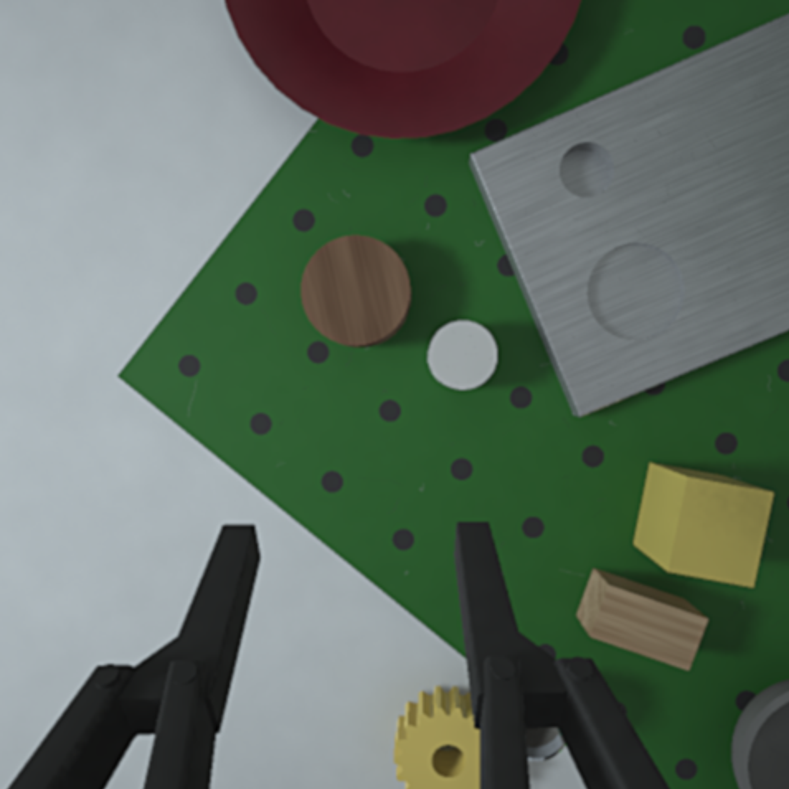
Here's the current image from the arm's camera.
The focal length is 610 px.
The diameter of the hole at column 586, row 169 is 2.7 cm.
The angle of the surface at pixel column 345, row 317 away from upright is 90°.
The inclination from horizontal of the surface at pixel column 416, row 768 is 0°.
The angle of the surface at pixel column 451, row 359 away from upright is 90°.
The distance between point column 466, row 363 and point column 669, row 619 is 15.9 cm.
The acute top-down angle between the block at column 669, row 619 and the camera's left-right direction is 19°.
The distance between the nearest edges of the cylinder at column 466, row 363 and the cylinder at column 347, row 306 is 1.8 cm.
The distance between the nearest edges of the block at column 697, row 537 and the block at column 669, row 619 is 1.9 cm.
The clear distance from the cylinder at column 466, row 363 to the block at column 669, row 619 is 11.6 cm.
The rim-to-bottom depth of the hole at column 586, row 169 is 1.1 cm.
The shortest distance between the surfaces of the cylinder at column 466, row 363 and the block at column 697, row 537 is 9.8 cm.
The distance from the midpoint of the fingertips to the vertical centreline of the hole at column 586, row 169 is 17.5 cm.
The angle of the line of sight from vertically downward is 3°.
